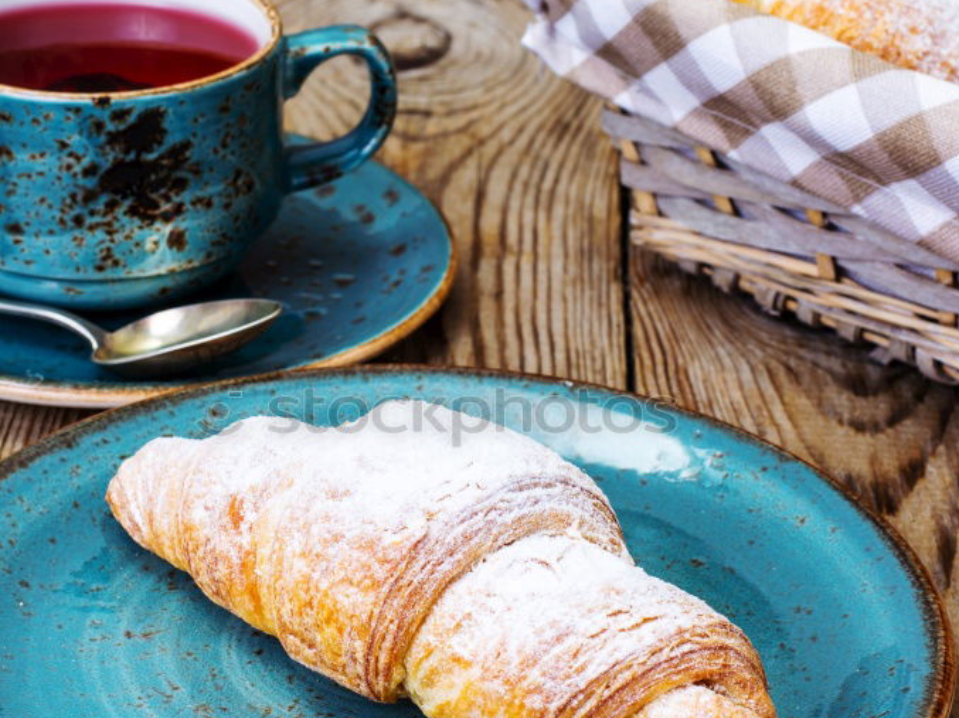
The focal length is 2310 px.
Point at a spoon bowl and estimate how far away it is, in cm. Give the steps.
Location: (184, 336)
Edge pixels: (94, 361), (282, 310)
Size in pixels = √((282 - 94)² + (361 - 310)²) = 195 px
Physical size ≈ 4.4 cm
Depth = focal length × physical size / size in pixels = 2310 × 4.4 / 195 = 52.1 cm
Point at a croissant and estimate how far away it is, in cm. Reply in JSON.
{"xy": [469, 594], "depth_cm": 41.9}
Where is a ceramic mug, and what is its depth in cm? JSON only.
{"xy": [119, 147], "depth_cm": 50.8}
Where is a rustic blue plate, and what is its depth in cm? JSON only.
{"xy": [303, 266], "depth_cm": 56.5}
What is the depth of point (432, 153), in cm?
64.4
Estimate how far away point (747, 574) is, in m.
0.456
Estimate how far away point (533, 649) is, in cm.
40.8
